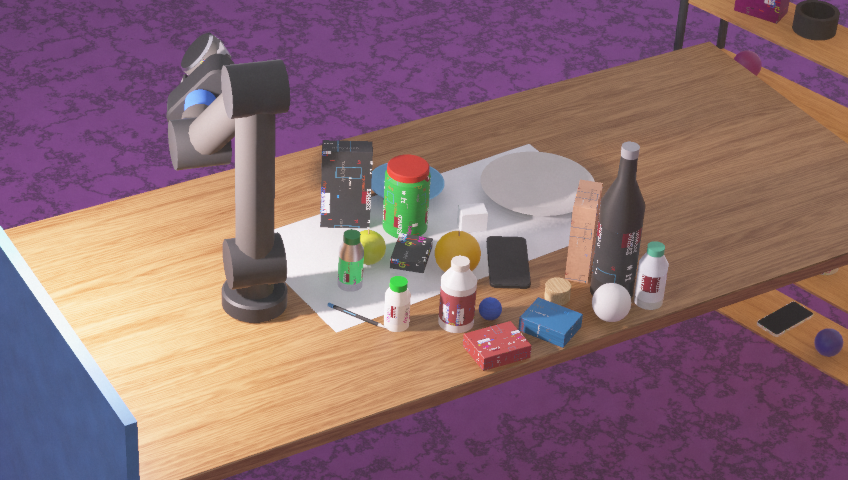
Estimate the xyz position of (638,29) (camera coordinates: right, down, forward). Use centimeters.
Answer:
(63.8, -62.6, 588.0)

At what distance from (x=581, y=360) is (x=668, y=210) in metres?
0.965

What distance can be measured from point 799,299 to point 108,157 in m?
1.811

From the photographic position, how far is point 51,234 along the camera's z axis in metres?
3.512

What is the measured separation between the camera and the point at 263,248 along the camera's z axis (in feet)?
10.740

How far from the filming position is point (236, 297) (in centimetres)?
333.2

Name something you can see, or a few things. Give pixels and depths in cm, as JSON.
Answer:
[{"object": "box", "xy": [497, 345], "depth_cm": 327.5}, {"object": "pen", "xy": [355, 315], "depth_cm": 335.6}]

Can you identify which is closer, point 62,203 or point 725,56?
point 725,56

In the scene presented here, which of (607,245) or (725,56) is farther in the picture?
(725,56)

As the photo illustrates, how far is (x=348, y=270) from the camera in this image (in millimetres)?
3394

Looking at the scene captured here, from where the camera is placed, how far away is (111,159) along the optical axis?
5162 millimetres

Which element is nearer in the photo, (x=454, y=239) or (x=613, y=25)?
(x=454, y=239)

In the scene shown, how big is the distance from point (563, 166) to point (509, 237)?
0.860 feet

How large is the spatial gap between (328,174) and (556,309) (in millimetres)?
481

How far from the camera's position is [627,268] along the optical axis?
339.0cm

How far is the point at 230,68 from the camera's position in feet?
10.150

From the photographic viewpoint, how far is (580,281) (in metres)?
3.475

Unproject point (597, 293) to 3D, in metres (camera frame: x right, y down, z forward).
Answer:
(0.295, 0.091, 3.364)
